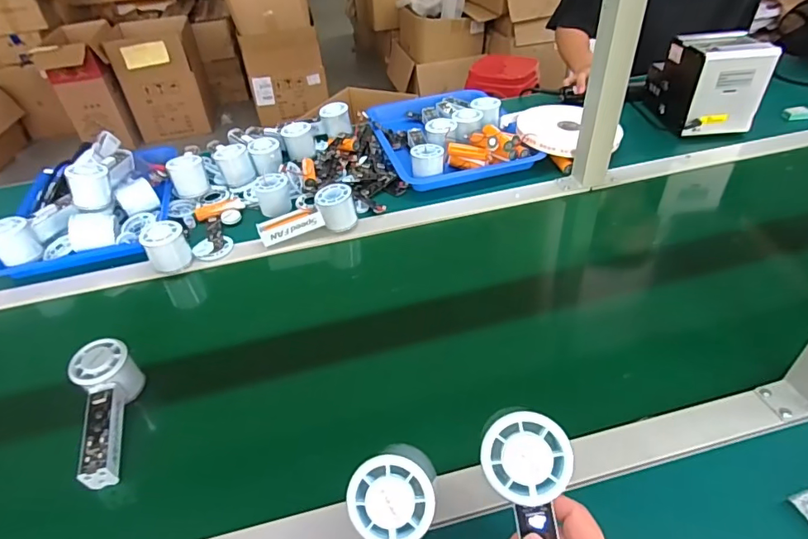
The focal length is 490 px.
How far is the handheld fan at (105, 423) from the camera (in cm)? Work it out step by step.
Opposite edges: (101, 338), (113, 486)
Actual size ~ 15.5 cm
Size in the image = sqrt((113 - 101)**2 + (486 - 338)**2) = 148 px
Depth = focal length * actual size / size in the image = 490 * 15.5 / 148 = 51.3 cm
